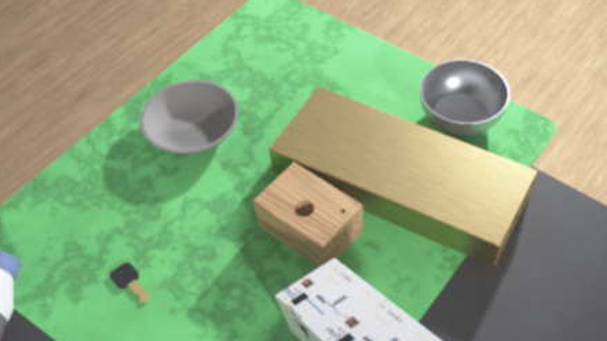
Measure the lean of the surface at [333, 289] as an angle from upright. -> Approx. 65 degrees.
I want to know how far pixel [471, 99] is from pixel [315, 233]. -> Approx. 9.0 in.
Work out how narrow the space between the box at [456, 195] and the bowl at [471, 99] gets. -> Approx. 0.5 in.
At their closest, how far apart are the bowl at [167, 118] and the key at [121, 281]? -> Approx. 4.3 in.
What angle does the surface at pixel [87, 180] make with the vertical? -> Approx. 90 degrees.
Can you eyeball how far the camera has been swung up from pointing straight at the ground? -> Approx. 39 degrees.
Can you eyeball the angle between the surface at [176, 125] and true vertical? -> Approx. 89 degrees.
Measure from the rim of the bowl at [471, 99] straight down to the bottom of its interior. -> Approx. 1.2 in.
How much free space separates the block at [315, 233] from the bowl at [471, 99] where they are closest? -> Approx. 4.7 in.
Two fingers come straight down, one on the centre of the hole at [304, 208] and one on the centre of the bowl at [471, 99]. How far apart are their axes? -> Approx. 7.7 in.
